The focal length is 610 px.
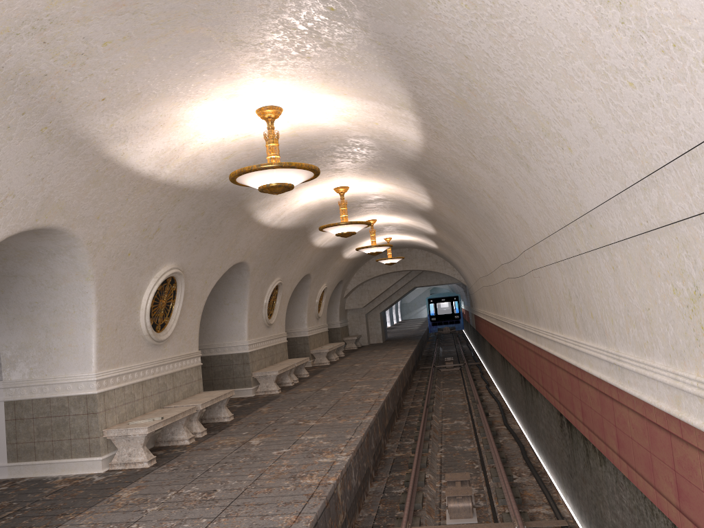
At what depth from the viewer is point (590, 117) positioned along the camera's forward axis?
3049mm

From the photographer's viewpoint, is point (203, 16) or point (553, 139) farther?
point (203, 16)

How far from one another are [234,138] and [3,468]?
16.8 ft

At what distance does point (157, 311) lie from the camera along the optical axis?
924 cm

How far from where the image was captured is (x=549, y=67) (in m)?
3.07

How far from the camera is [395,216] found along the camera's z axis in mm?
15576

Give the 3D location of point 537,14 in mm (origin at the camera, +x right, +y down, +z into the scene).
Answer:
(841, -1127, 2756)

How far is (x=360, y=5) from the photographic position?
4.01 m

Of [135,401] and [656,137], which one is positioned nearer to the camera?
[656,137]

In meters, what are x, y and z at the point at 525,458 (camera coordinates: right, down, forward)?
(2.80, 3.13, 9.82)

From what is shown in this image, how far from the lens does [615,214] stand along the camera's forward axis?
11.4 ft

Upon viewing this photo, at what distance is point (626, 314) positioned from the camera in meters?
3.90

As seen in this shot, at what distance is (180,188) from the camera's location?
7.98m

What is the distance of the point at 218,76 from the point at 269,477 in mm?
4152

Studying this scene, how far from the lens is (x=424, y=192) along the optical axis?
10.5m

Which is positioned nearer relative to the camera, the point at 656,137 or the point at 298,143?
the point at 656,137

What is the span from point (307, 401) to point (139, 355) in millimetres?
4062

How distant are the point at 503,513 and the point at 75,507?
4.85 meters

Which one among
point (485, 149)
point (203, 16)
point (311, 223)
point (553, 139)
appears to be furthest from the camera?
point (311, 223)

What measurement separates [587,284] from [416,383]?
16.2m

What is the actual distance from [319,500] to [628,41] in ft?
15.2

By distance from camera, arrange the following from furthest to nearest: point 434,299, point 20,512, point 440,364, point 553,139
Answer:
point 434,299
point 440,364
point 20,512
point 553,139

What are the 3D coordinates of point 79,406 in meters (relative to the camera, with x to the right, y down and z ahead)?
(-3.43, 1.79, 7.67)
